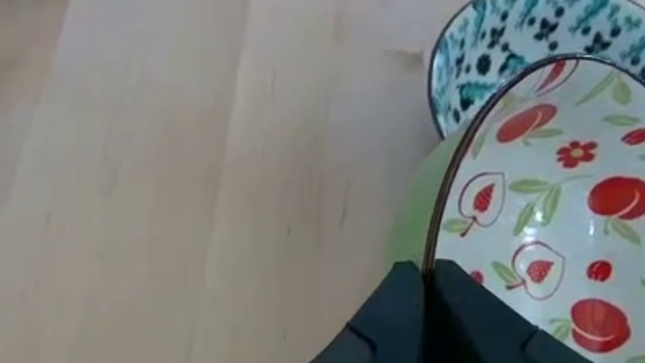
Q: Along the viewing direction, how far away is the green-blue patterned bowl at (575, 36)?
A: about 24.7 cm
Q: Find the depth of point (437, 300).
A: about 8.5 cm
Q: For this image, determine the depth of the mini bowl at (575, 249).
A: about 13.8 cm
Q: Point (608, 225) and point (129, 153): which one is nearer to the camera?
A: point (608, 225)
